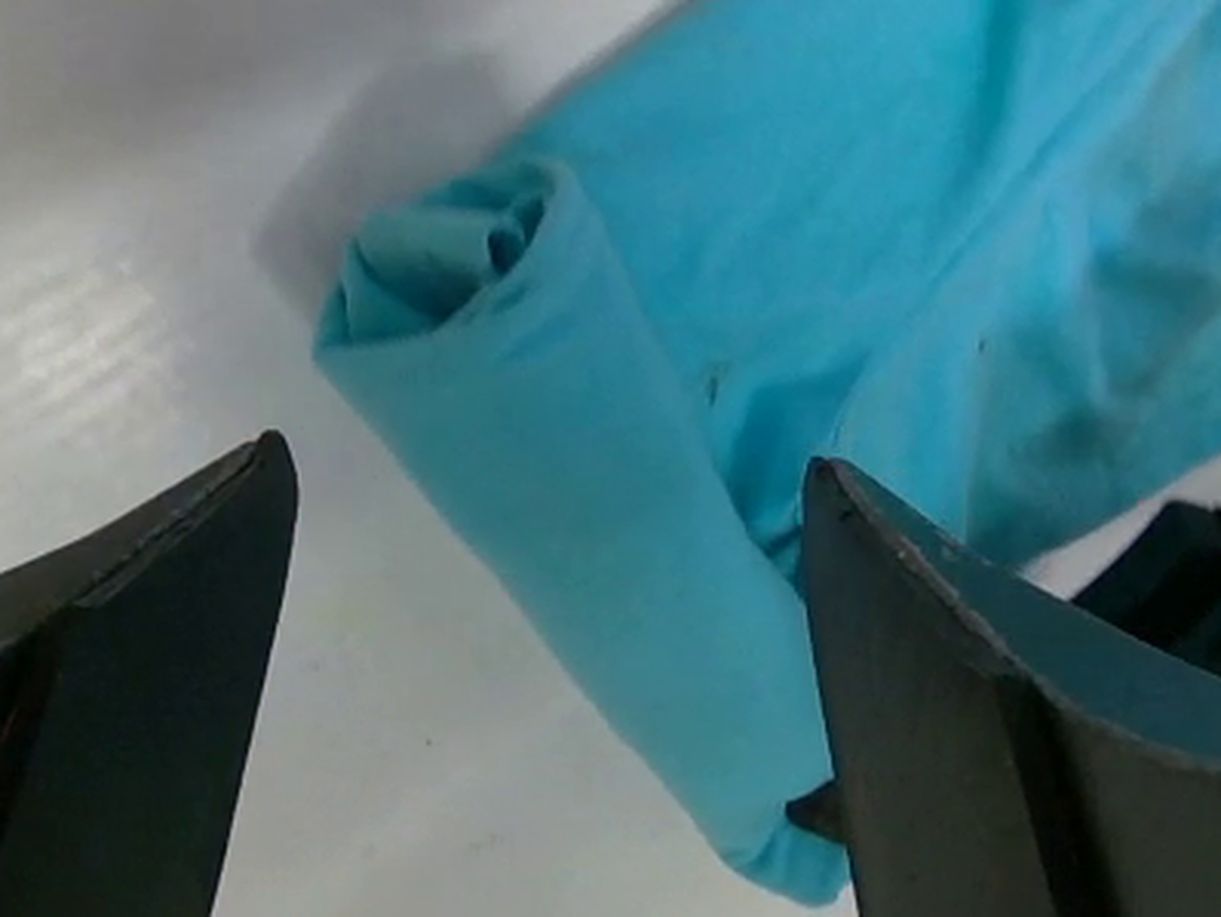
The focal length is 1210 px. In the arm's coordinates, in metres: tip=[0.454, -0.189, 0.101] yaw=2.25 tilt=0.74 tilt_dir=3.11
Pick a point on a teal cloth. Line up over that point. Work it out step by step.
Teal cloth: pixel (943, 203)
Where the gripper would land: (369, 330)
Offset right in the image: about 0.145 m
Offset up in the image: about 0.001 m
Image right, in the arm's axes = (cos(yaw), sin(yaw)) = (cos(2.25), sin(2.25)) = (-0.628, 0.778)
Image up, in the arm's axes = (-sin(yaw), cos(yaw)) = (-0.778, -0.628)
Move = offset right * image right + offset up * image up = 0.145 * (-0.628, 0.778) + 0.001 * (-0.778, -0.628) = (-0.092, 0.112) m
Goal = tip + move = (0.454, -0.189) + (-0.092, 0.112) = (0.362, -0.077) m
Length of the move = sqrt((-0.092)^2 + 0.112^2) = 0.145 m
Lined up before moving (within 0.02 m)? 0.145 >= 0.02, so no
